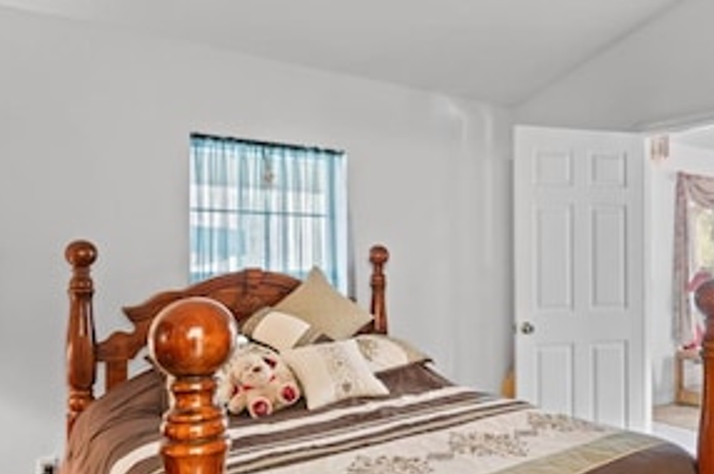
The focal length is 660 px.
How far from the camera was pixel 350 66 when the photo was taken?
148 inches

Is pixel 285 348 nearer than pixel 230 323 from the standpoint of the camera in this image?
No

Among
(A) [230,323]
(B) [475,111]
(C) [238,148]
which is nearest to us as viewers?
(A) [230,323]

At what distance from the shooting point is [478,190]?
4242 mm

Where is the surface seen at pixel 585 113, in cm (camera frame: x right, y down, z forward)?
(147, -78, 406)

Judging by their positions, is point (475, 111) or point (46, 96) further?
point (475, 111)

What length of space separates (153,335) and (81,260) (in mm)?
1974

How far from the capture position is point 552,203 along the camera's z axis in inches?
144

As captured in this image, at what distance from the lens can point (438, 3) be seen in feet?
10.9

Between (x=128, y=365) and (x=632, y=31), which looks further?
(x=632, y=31)

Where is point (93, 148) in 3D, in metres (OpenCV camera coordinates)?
(-1.15, -0.39, 3.20)

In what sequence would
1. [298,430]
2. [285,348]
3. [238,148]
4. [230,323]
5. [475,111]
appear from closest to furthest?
[230,323]
[298,430]
[285,348]
[238,148]
[475,111]

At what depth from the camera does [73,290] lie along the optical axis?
2.75 metres

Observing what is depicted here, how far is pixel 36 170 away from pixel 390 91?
1.89 m

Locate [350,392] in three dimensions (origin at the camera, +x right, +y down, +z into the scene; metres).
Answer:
(-0.01, 0.60, 2.52)

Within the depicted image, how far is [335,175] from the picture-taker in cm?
377

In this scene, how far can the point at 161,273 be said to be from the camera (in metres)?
3.31

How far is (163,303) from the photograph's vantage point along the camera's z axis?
300 cm

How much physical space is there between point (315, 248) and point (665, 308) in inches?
152

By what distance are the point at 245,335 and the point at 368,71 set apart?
1683 millimetres

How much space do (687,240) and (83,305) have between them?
5340 mm

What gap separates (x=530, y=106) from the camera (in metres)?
4.38

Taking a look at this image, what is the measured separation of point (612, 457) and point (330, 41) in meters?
2.55
